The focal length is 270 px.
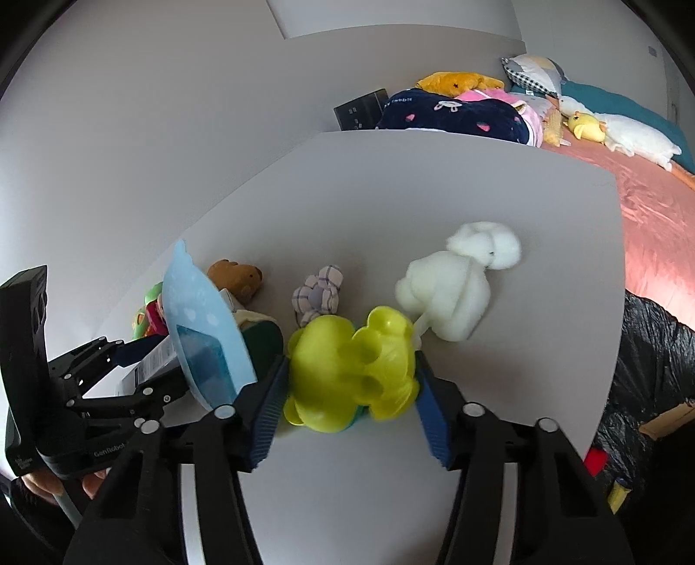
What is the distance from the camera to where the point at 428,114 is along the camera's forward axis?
388mm

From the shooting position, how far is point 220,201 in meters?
0.380

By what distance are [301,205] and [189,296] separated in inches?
7.30

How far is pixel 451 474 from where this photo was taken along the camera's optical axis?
8.7 centimetres

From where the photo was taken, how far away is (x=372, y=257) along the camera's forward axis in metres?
0.182

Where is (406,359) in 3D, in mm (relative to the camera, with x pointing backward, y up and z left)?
(-100, -26, -22)

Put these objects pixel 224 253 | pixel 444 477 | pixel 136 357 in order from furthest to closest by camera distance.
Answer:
pixel 224 253, pixel 136 357, pixel 444 477

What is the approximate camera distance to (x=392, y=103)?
0.440m

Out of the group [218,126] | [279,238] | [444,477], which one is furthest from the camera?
[218,126]

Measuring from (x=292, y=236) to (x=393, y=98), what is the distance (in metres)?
0.439

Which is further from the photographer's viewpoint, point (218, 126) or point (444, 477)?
point (218, 126)

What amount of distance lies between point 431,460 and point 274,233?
0.228 meters

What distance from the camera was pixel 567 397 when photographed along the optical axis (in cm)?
8.6

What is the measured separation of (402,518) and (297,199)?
0.292 m

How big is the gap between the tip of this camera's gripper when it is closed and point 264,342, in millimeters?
47

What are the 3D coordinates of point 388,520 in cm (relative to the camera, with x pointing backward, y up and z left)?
(-8.1, -9.6, -1.6)

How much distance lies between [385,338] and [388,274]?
6.9 centimetres

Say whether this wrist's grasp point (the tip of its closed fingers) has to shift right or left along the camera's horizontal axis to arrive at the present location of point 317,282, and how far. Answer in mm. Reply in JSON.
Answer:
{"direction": "left", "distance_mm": 20}

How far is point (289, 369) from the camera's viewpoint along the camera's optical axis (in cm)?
11.2

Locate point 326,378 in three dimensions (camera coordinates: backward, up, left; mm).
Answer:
(-104, -35, 9)

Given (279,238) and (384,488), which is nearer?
(384,488)

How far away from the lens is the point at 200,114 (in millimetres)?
288

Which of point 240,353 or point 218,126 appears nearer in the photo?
point 240,353

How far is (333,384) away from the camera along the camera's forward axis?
103 mm

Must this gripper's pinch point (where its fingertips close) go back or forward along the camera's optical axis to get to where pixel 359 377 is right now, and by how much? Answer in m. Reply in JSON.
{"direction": "back", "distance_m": 0.025}

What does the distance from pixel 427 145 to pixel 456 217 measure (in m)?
0.158

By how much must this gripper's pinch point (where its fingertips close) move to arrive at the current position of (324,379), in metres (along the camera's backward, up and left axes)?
(0.025, 0.002, 0.011)
